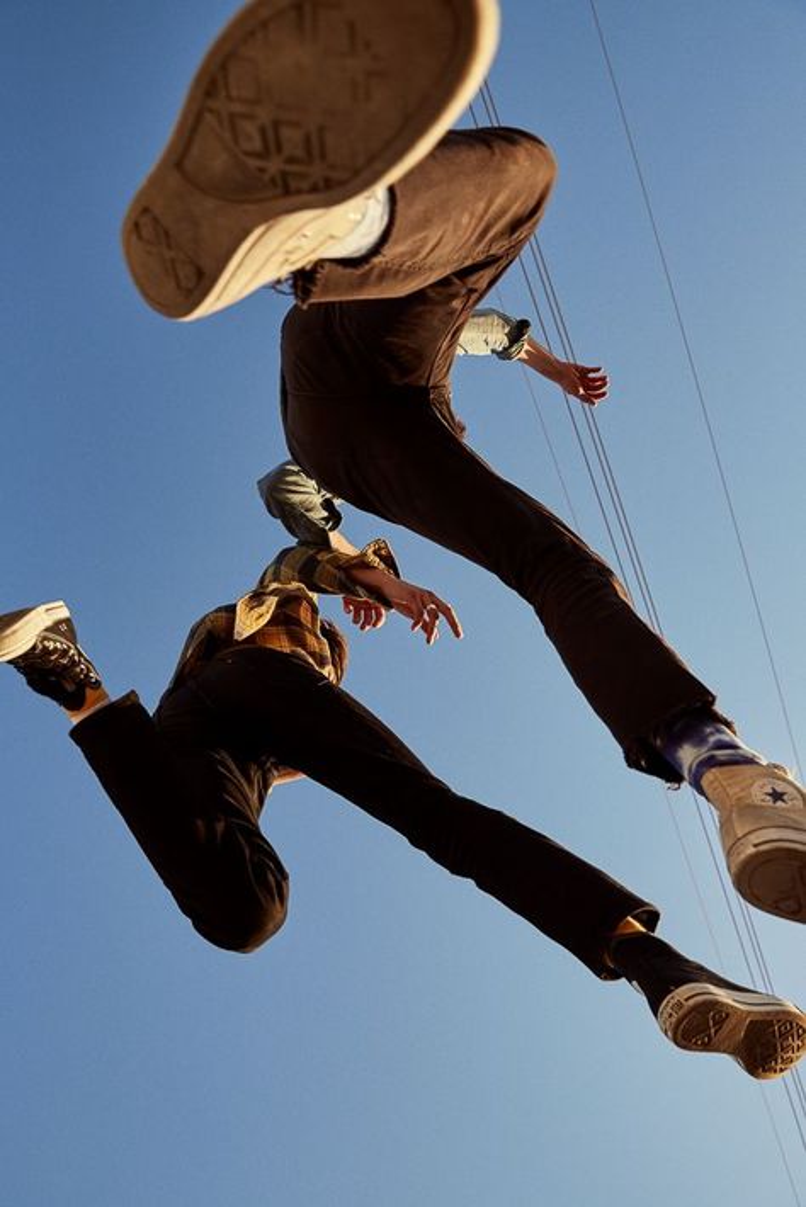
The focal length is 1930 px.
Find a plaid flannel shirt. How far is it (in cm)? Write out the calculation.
Pixel: (284, 607)
Opposite edges: (167, 689), (390, 549)
Apparent size = √((390 − 167)² + (689 − 549)²) = 263 px
Real size ≈ 43.3 cm
Depth = focal length × real size / apparent size = 1930 × 43.3 / 263 = 317.8 cm
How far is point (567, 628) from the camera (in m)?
2.417
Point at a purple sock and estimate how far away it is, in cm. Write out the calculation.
Pixel: (703, 748)
Opposite edges: (658, 743), (766, 760)
Apparent size = √((766 − 658)² + (760 − 743)²) = 109 px
Real size ≈ 12.9 cm
Depth = focal length × real size / apparent size = 1930 × 12.9 / 109 = 228.4 cm
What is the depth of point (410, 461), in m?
2.649
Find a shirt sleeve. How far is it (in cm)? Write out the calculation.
Pixel: (329, 568)
Opposite edges: (261, 575), (397, 565)
Apparent size = √((397 − 261)² + (575 − 565)²) = 136 px
Real size ≈ 22.6 cm
Depth = focal length × real size / apparent size = 1930 × 22.6 / 136 = 320.7 cm
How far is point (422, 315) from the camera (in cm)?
261.9
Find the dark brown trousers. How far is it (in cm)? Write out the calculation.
Pixel: (415, 441)
Opposite edges: (395, 186), (650, 772)
Apparent size = √((650 − 395)² + (772 − 186)²) = 639 px
Real size ≈ 84.5 cm
Depth = focal length × real size / apparent size = 1930 × 84.5 / 639 = 255.2 cm
